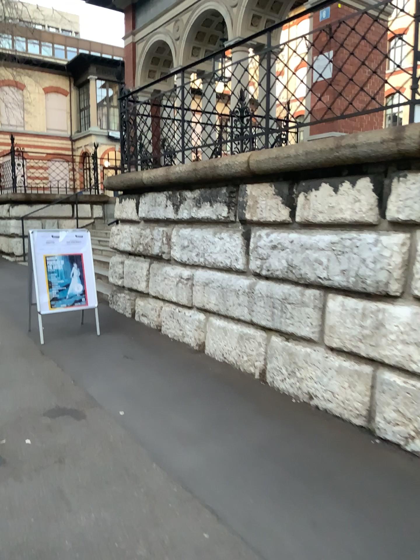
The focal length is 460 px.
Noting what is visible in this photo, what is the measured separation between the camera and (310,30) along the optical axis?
138 inches

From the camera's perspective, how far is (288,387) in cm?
365

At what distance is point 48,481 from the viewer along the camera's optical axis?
246cm

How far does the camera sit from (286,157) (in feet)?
11.3

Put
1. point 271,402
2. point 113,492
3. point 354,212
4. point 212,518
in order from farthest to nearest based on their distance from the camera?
1. point 271,402
2. point 354,212
3. point 113,492
4. point 212,518

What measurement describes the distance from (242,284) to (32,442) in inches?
82.2

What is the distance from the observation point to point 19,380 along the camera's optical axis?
3.81 metres

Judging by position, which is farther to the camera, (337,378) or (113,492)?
(337,378)

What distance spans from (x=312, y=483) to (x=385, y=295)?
4.02 feet

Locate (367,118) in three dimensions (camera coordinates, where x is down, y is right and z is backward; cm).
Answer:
(-103, 105, -308)

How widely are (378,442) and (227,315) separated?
175cm

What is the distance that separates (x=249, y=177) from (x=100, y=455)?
251cm

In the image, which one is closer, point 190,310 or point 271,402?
point 271,402

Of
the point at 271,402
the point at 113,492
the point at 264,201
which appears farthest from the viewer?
the point at 264,201

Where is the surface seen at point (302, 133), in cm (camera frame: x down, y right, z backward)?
(-107, 71, -353)

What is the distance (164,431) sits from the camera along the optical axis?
3018 mm

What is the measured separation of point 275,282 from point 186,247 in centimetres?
139

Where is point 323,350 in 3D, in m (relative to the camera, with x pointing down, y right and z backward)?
(0.55, 0.83, -3.37)

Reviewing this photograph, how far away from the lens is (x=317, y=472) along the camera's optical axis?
8.41 feet

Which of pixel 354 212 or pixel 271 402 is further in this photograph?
pixel 271 402

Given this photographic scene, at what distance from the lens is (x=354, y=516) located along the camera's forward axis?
2.21 metres

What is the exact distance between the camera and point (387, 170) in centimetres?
298

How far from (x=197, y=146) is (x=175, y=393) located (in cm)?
248
